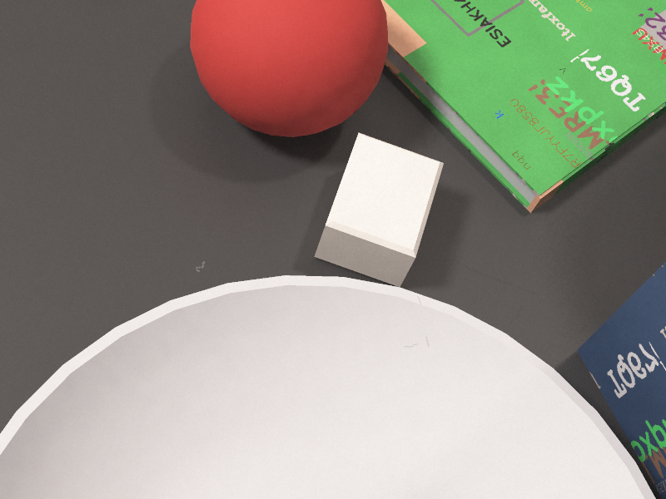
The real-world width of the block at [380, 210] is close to 0.028 metres.
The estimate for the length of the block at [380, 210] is 0.041 metres.
